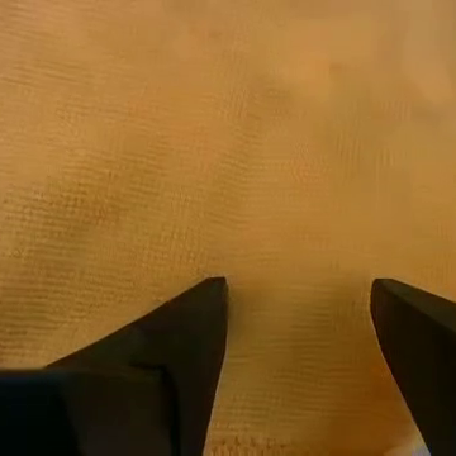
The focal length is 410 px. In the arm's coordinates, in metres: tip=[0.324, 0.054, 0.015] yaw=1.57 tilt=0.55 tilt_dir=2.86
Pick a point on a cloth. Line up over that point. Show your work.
Cloth: pixel (110, 150)
Where the gripper would land: (285, 298)
Error right in the picture ≈ -0.048 m
Error up in the picture ≈ 0.038 m
Picture right, in the arm's axes = (cos(yaw), sin(yaw)) = (cos(1.57), sin(1.57)) = (0.001, 1.000)
Picture up, in the arm's axes = (-sin(yaw), cos(yaw)) = (-1.000, 0.001)
Move = error right × picture right + error up × picture up = -0.048 × (0.001, 1.000) + 0.038 × (-1.000, 0.001) = (-0.038, -0.048) m
Goal = tip + move = (0.324, 0.054) + (-0.038, -0.048) = (0.286, 0.006) m
Distance to move = √((-0.038)² + (-0.048)²) = 0.061 m
Lined up before moving (within 0.02 m)? 0.061 ≥ 0.02, so no
